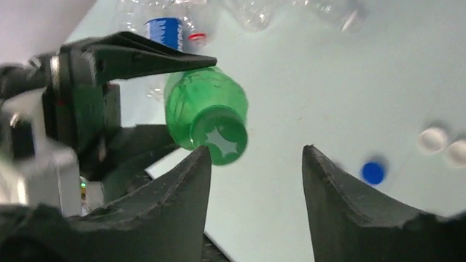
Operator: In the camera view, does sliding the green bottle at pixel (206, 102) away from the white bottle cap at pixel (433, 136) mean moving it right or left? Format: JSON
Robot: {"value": "left"}
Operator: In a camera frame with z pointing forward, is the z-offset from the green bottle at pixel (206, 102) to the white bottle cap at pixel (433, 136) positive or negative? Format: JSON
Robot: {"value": "positive"}
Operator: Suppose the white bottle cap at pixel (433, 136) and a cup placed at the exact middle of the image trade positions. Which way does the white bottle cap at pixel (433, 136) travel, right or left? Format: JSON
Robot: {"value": "left"}
